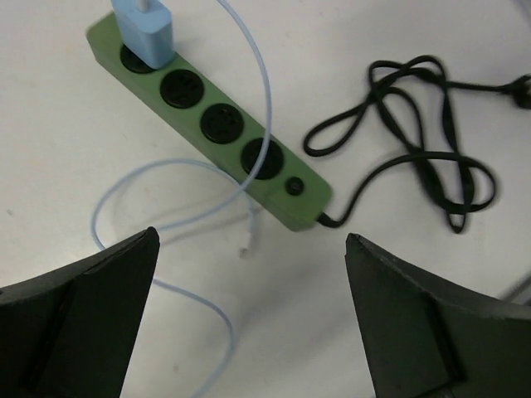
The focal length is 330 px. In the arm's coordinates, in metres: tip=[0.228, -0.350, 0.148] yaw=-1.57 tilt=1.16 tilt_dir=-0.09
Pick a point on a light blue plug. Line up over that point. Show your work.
Light blue plug: pixel (144, 20)
Spot straight below the gripper: (224, 263)
Offset right in the picture ≈ -0.072 m
Offset up in the picture ≈ 0.162 m
Picture right, in the arm's axes = (cos(yaw), sin(yaw)) = (cos(-1.57), sin(-1.57)) = (0.001, -1.000)
Picture up, in the arm's axes = (-sin(yaw), cos(yaw)) = (1.000, 0.001)
Move = offset right × picture right + offset up × picture up = -0.072 × (0.001, -1.000) + 0.162 × (1.000, 0.001) = (0.162, 0.072) m
Target = tip + move = (0.228, -0.350) + (0.162, 0.072) = (0.390, -0.278) m
Distance to move = √(0.162² + 0.072²) = 0.177 m
Lined up before the move (within 0.02 m)? 0.177 ≥ 0.02, so no
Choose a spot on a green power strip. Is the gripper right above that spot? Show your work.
Green power strip: pixel (181, 95)
Spot straight below the gripper: (224, 263)
Offset right in the picture ≈ -0.046 m
Offset up in the picture ≈ 0.132 m
Picture right, in the arm's axes = (cos(yaw), sin(yaw)) = (cos(-1.57), sin(-1.57)) = (0.001, -1.000)
Picture up, in the arm's axes = (-sin(yaw), cos(yaw)) = (1.000, 0.001)
Move = offset right × picture right + offset up × picture up = -0.046 × (0.001, -1.000) + 0.132 × (1.000, 0.001) = (0.132, 0.046) m
Target = tip + move = (0.228, -0.350) + (0.132, 0.046) = (0.360, -0.304) m
Distance to move = √(0.132² + 0.046²) = 0.140 m
Lined up (within 0.02 m)? 0.140 ≥ 0.02, so no
